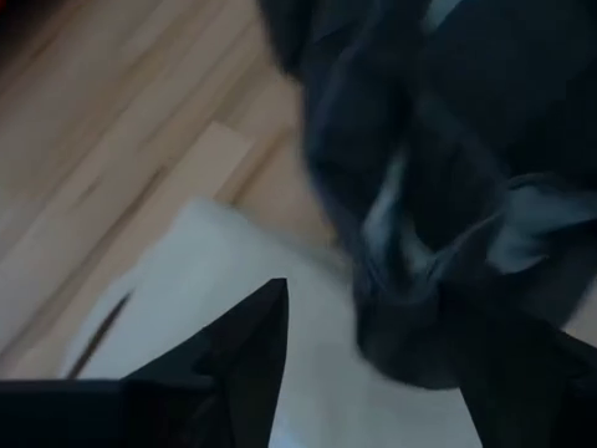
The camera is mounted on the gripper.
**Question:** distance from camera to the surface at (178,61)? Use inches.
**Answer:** About 14.0 inches from the camera.

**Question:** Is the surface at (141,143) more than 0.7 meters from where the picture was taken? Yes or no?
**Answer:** no

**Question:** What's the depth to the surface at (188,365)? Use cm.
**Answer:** I'd say 6.2 centimeters.

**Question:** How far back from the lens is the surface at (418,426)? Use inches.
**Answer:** That's 8.5 inches.

